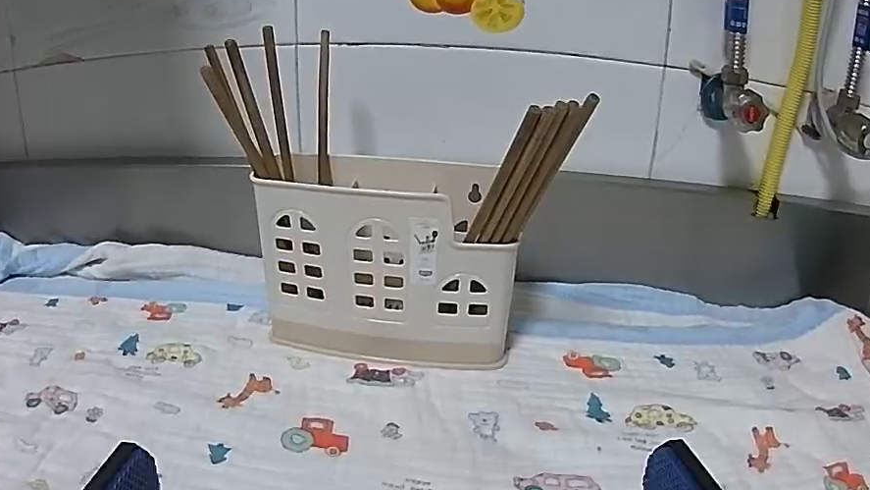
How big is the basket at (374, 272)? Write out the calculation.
Real size ≈ 18.9 cm
Opposite edges: (263, 252), (515, 269)
Size in pixels = √((515 − 263)² + (269 − 252)²) = 253 px
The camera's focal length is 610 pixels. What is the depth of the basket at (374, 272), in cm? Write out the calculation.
Depth = focal length × real size ÷ size in pixels = 610 × 18.9 ÷ 253 = 45.6 cm
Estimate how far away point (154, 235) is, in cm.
58.5
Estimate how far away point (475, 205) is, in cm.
46.1
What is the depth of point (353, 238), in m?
0.425
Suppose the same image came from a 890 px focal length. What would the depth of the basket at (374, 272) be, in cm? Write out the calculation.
Depth = focal length × real size ÷ size in pixels = 890 × 18.9 ÷ 253 = 66.5 cm
